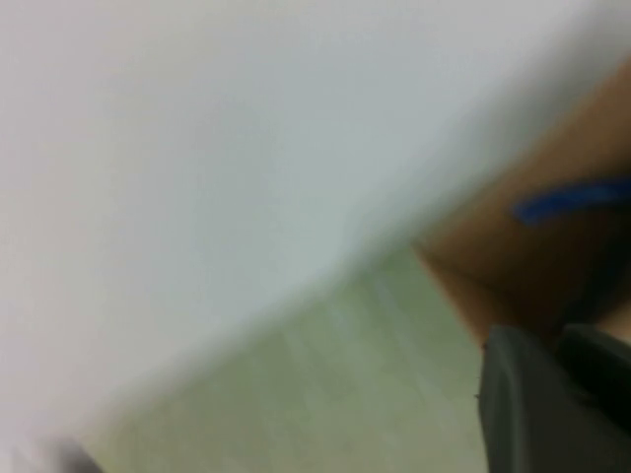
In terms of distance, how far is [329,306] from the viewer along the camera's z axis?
532 mm

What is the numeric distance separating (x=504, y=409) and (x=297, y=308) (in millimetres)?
466

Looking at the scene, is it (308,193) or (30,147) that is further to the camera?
(308,193)

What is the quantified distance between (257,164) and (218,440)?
0.987 ft

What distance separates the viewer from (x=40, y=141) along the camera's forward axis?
1.135ft

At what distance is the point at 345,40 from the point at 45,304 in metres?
0.308

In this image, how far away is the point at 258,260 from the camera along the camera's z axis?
19.05 inches

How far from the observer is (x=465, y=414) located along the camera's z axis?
43.0 centimetres

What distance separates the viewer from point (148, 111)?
34.6 centimetres

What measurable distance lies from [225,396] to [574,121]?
16.12 inches

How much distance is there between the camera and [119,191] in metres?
0.393

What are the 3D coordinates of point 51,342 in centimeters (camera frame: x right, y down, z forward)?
(-22.0, 7.8, 51.0)

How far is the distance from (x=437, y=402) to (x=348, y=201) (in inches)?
6.43

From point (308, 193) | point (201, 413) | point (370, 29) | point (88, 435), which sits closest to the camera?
point (370, 29)

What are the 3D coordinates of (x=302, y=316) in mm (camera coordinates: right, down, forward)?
(-9, 62, 549)

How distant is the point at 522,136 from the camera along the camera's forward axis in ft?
1.413

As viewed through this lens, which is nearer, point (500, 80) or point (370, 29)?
point (370, 29)

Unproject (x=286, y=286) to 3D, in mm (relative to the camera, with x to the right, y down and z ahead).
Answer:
(-23, 32, 528)

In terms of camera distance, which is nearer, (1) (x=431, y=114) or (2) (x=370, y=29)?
(2) (x=370, y=29)

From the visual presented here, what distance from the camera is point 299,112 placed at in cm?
36.9

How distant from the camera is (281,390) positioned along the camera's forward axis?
54.0 centimetres

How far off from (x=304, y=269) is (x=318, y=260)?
0.053 ft

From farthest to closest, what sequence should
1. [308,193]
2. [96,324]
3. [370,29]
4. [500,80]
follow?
[96,324] → [308,193] → [500,80] → [370,29]
